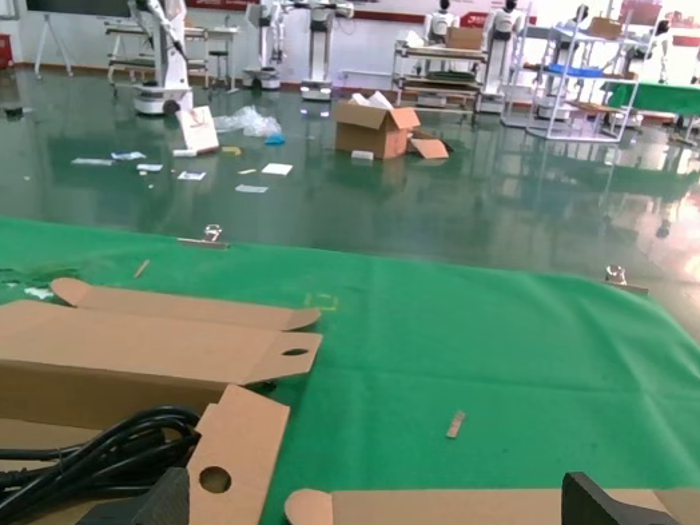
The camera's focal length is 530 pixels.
Depth reading at the holed box at (x=235, y=458)? Spell it out.
one foot
Estimate how far point (x=410, y=134) lies from the holed box at (x=235, y=458) in the physical scene. Spell it out.
fourteen feet
Farther one, point (x=410, y=134) or point (x=436, y=123)?
point (x=436, y=123)
Work out how far point (x=118, y=189) is from the camera's viewpoint. Spell it out.
ten feet
